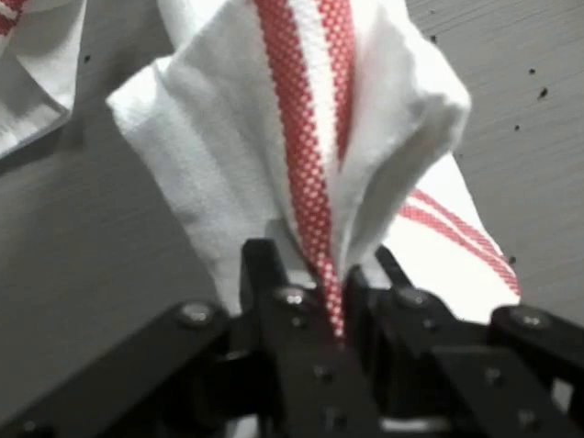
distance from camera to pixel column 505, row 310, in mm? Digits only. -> 135
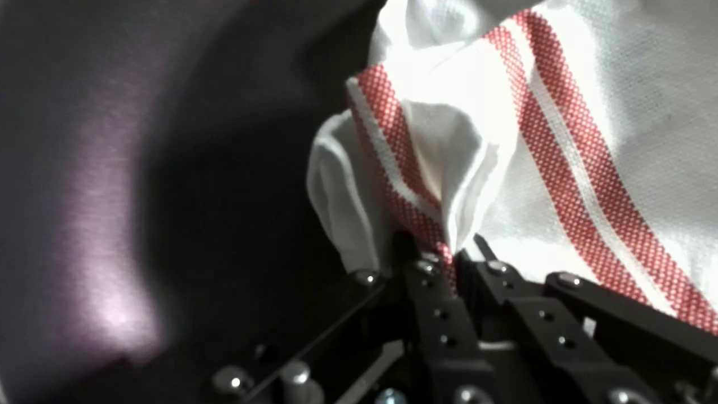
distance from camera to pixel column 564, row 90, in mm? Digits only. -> 169
